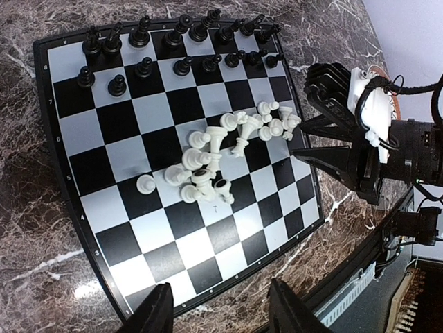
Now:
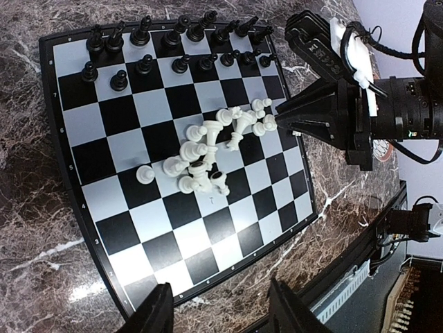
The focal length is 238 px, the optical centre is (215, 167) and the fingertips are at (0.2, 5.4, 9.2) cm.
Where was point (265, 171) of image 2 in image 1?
[271, 177]
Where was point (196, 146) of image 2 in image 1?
[199, 154]
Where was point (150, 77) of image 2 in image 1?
[150, 80]
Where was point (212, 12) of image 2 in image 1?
[215, 11]
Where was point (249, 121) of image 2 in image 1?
[255, 125]
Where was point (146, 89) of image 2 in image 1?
[146, 93]
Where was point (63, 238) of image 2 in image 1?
[63, 249]
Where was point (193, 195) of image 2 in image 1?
[196, 205]
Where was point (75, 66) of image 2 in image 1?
[70, 70]
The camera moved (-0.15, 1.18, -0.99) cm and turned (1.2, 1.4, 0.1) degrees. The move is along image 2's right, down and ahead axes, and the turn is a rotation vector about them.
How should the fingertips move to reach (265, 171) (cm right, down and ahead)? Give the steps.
In image 1: (271, 177)
Lens distortion: small
With the camera's turn undone = (271, 177) rotated by (-1.2, -1.4, -0.1) degrees = (265, 182)
Disparity in y = 182 − 171 = 11 px
Pixels from centre = 182 − 167 = 15 px
Depth = (focal length × move down − pixels from centre × move ahead) / disparity = (238 × 1.18 − 15 × (-0.99)) / 11 = (280.84 − (-14.85)) / 11 = 295.69 / 11 = 26.9 cm
Right of the camera = (x − centre x) × depth / focal length = (265 − 215) × 26.9 / 238 = 5.7 cm
Down from the camera = (y − centre y) × depth / focal length = (171 − 167) × 26.9 / 238 = 0.5 cm
From the fingertips = (right, down, depth) − fingertips = (5.7, 0.5, 26.9) − (0.2, 5.4, 9.2) = (5.5, -4.9, 17.7) cm
Between the fingers? no
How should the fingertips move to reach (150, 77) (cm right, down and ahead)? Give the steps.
In image 1: (150, 80)
Lens distortion: small
With the camera's turn undone = (150, 80) rotated by (-1.2, -1.4, -0.1) degrees = (144, 85)
Disparity in y = 85 − 77 = 8 px, too small to triangulate
Depth by eye ≈ 20.5 cm
Right of the camera ≈ -6.0 cm
Down from the camera ≈ -8.3 cm
From the fingertips = (right, down, depth) − fingertips = (-6.0, -8.3, 20.5) − (0.2, 5.4, 9.2) = (-6.2, -13.7, 11.3) cm
Between the fingers? no
